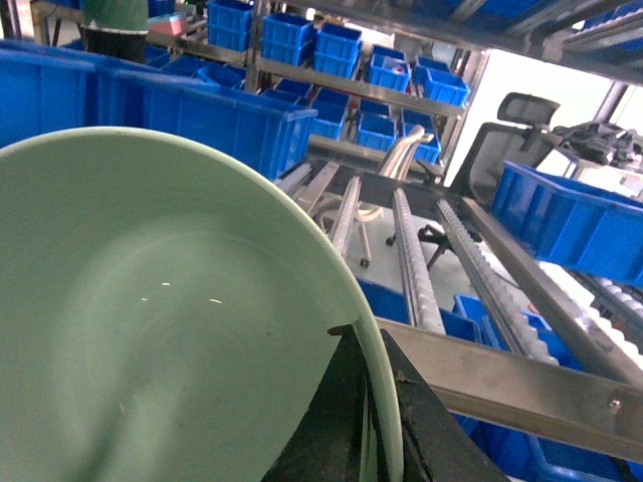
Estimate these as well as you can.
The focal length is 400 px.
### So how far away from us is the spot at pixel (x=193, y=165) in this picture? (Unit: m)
0.082 meters

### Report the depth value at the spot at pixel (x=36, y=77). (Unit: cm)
70.7 centimeters

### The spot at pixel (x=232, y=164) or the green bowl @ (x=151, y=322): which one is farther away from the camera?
The green bowl @ (x=151, y=322)

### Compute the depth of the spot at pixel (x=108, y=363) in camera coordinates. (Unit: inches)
4.6 inches

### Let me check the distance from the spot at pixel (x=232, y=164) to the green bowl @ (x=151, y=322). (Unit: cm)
6.9 centimeters

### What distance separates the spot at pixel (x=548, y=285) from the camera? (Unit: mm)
723 millimeters

